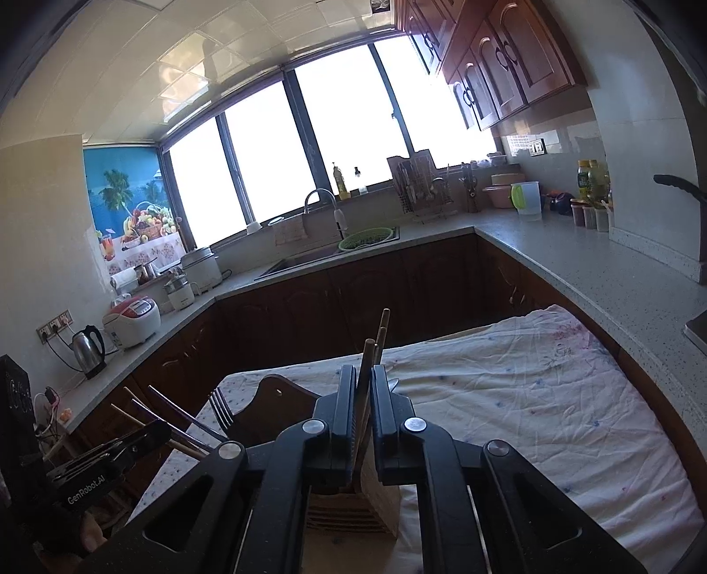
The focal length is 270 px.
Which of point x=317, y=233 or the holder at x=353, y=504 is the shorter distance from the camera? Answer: the holder at x=353, y=504
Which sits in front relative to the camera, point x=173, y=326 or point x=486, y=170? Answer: point x=173, y=326
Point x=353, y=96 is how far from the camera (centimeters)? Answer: roughly 152 cm
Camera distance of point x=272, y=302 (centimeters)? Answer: roughly 138 cm
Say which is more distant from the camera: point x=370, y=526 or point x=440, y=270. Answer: point x=440, y=270
